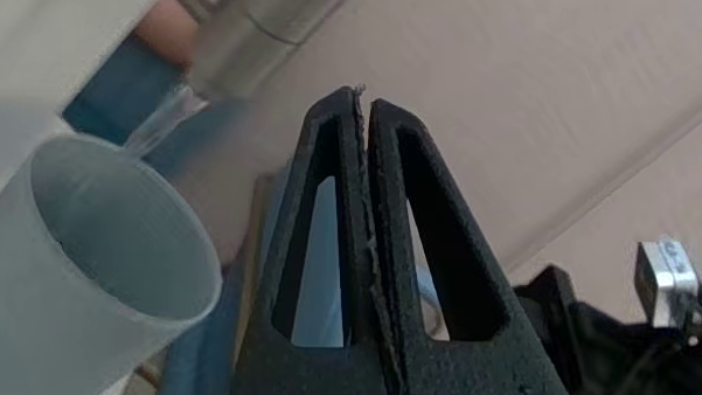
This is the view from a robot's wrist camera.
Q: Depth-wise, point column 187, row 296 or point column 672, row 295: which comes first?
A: point column 187, row 296
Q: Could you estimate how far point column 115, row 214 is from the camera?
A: ~0.287 m
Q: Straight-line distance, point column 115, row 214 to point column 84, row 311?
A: ~0.069 m
